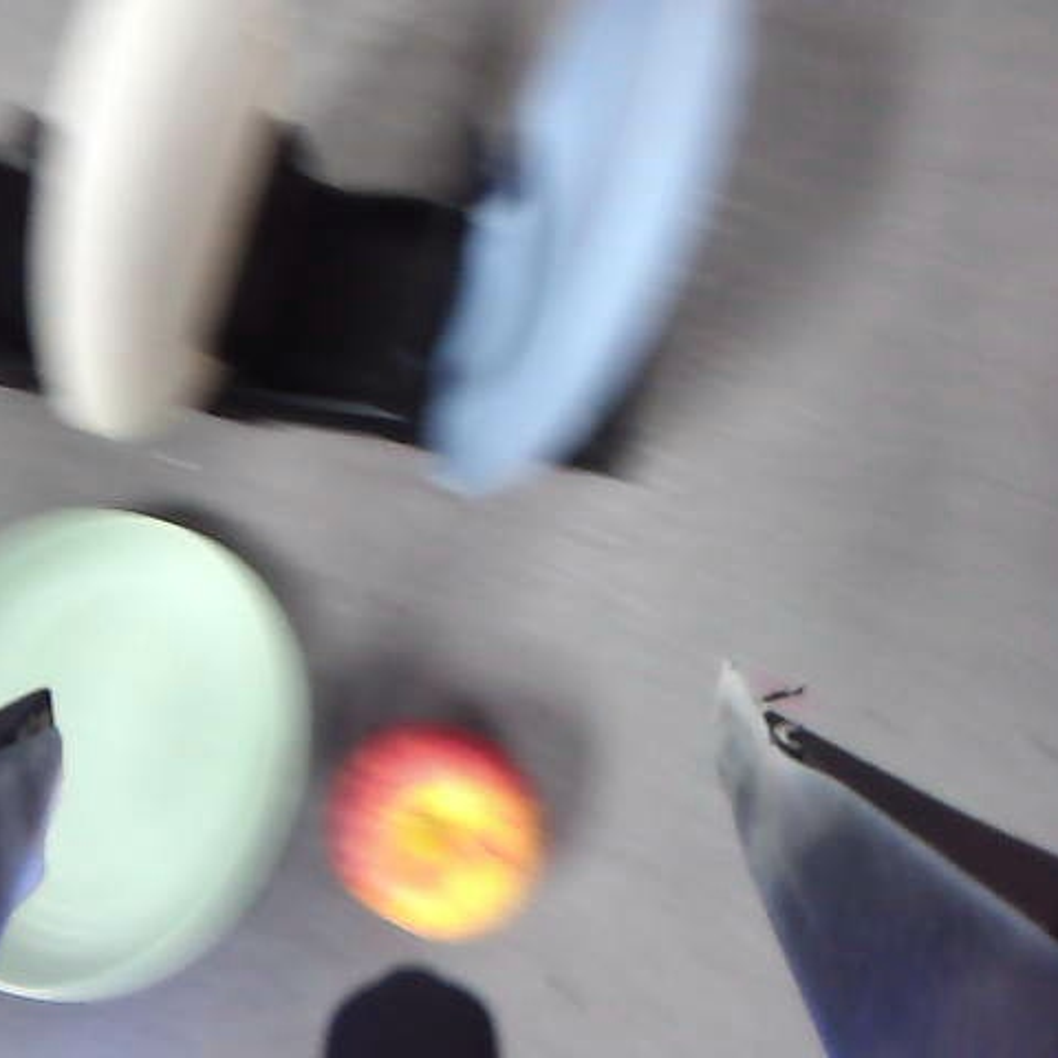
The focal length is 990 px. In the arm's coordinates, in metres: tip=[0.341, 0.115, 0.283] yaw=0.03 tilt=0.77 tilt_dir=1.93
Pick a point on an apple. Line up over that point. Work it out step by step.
Apple: at (435, 814)
Where the gripper would land: (597, 826)
Offset right in the image ≈ -0.046 m
Offset up in the image ≈ 0.000 m
Image right, in the arm's axes = (cos(yaw), sin(yaw)) = (cos(0.03), sin(0.03)) = (1.000, 0.030)
Image up, in the arm's axes = (-sin(yaw), cos(yaw)) = (-0.030, 1.000)
Move = offset right · image right + offset up · image up = -0.046 · (1.000, 0.030) + 0.000 · (-0.030, 1.000) = (-0.046, -0.001) m
Goal = tip + move = (0.341, 0.115) + (-0.046, -0.001) = (0.295, 0.114) m
Length of the move = √((-0.046)² + (-0.001)²) = 0.046 m
Lined up before the move (within 0.02 m)? 0.046 ≥ 0.02, so no
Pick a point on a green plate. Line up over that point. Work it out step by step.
Green plate: at (162, 644)
Where the gripper would land: (597, 826)
Offset right in the image ≈ -0.184 m
Offset up in the image ≈ 0.077 m
Image right, in the arm's axes = (cos(yaw), sin(yaw)) = (cos(0.03), sin(0.03)) = (1.000, 0.030)
Image up, in the arm's axes = (-sin(yaw), cos(yaw)) = (-0.030, 1.000)
Move = offset right · image right + offset up · image up = -0.184 · (1.000, 0.030) + 0.077 · (-0.030, 1.000) = (-0.186, 0.071) m
Goal = tip + move = (0.341, 0.115) + (-0.186, 0.071) = (0.155, 0.186) m
Length of the move = √((-0.186)² + 0.071²) = 0.199 m
Lined up before the move (within 0.02 m)? 0.199 ≥ 0.02, so no
